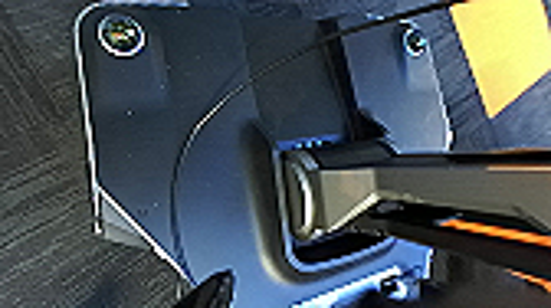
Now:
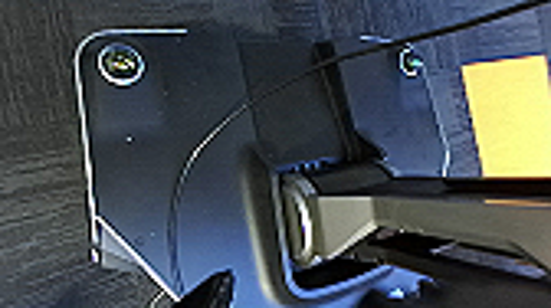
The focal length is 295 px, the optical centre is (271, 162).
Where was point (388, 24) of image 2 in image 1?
out of view
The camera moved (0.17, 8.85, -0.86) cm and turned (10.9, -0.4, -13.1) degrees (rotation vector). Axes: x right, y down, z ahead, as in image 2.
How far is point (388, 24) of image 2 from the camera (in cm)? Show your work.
Same point in image 1: out of view, so can't triangulate
Estimated depth ≈ 100.2 cm
